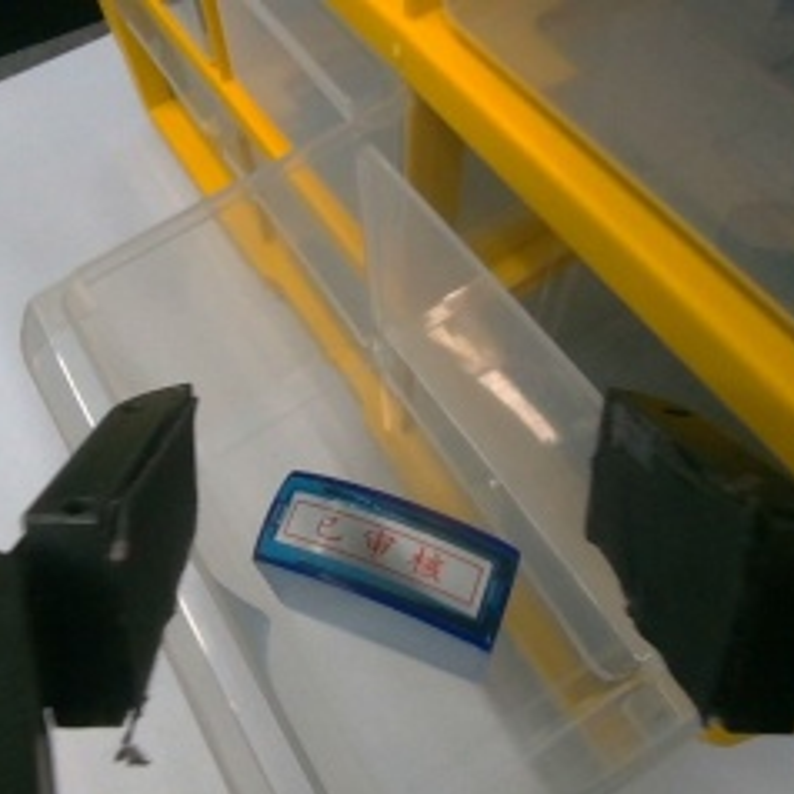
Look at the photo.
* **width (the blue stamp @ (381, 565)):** 1.9 centimeters
